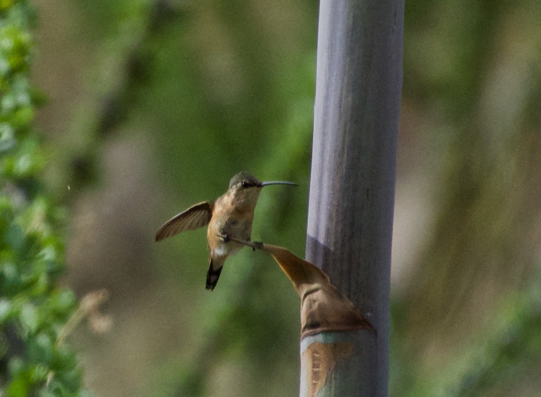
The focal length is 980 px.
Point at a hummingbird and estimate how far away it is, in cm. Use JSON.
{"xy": [222, 221], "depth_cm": 53.4}
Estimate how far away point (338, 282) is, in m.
0.358
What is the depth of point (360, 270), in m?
0.357
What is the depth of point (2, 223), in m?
0.409
